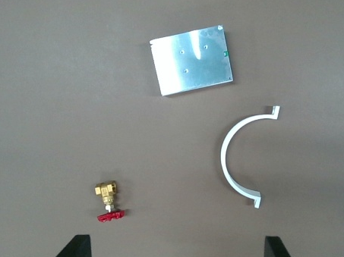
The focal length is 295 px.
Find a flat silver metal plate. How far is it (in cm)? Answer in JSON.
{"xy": [192, 64], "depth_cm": 51.8}
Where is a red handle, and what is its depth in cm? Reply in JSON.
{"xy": [111, 216], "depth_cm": 57.0}
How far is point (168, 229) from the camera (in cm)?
60.4
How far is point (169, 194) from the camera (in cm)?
59.4
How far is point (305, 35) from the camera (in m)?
0.55
